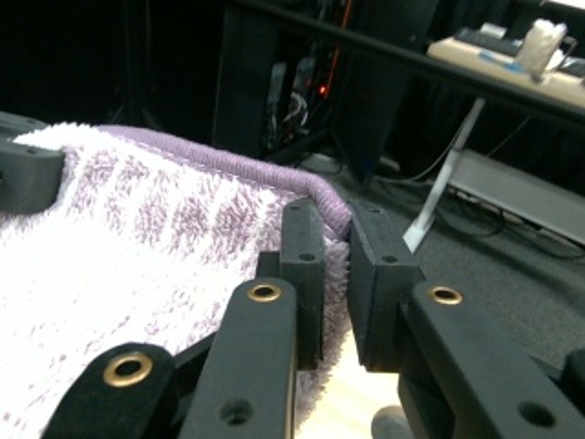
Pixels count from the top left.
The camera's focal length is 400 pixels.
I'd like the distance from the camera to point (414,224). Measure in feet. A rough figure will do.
5 ft.
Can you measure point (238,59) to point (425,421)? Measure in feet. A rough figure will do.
5 ft.
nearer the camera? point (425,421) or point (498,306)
Point (425,421).
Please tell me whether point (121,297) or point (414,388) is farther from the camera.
Point (121,297).
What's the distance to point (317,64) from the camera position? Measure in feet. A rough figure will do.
6 ft.
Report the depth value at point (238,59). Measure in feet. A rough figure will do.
4 ft.
